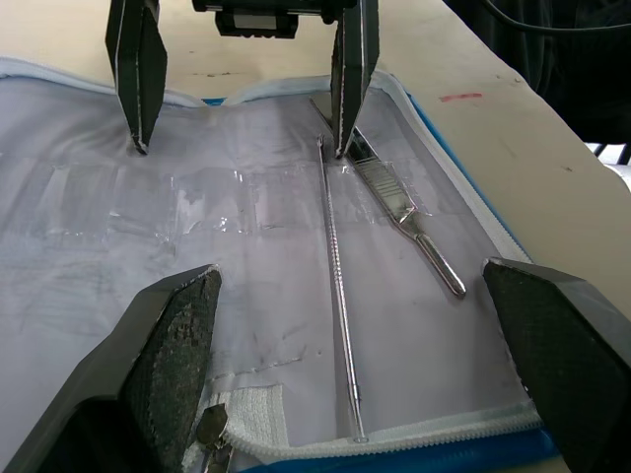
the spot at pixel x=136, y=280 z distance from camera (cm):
10.3
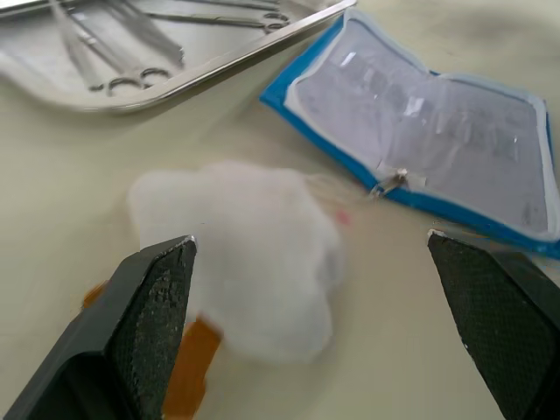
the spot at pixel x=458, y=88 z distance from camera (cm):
27.4
